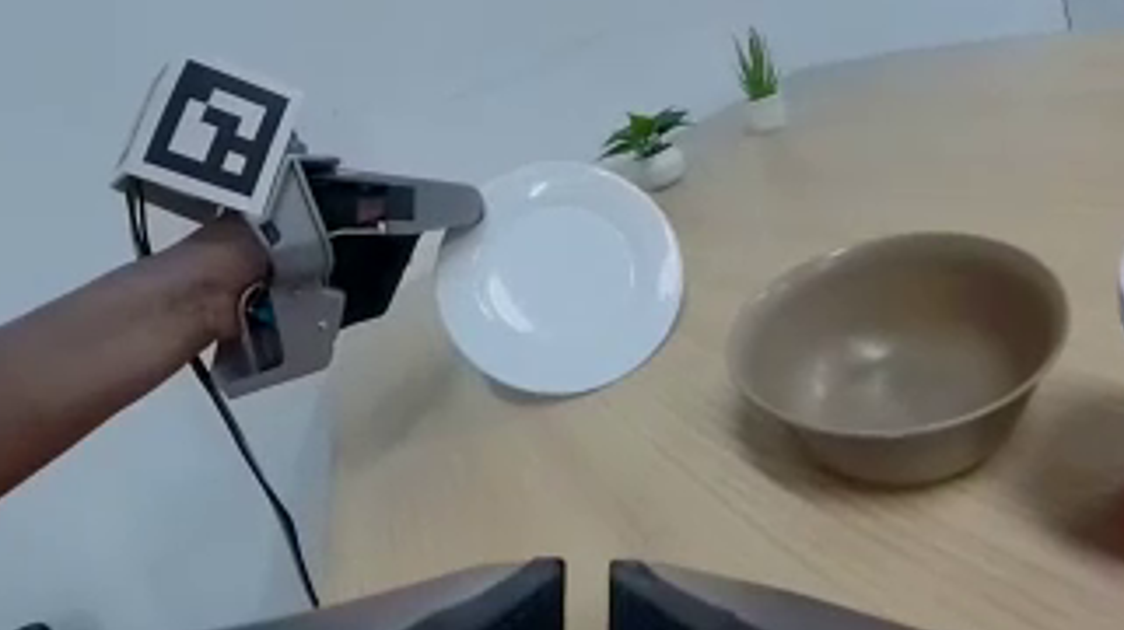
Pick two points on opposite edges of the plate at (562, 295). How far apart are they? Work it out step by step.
True size ≈ 14.8 cm
Edges: (500, 378), (625, 184)
Size in pixels = √((625 − 500)² + (378 − 184)²) = 231 px
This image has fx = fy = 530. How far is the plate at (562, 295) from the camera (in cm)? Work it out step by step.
Distance = focal length × true size / size in pixels = 530 × 14.8 / 231 = 34.0 cm
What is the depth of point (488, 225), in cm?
32.8
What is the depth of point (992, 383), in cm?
17.6
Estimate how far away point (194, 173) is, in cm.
19.4
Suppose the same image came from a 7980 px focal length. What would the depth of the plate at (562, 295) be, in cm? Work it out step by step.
Distance = focal length × true size / size in pixels = 7980 × 14.8 / 231 = 511.3 cm
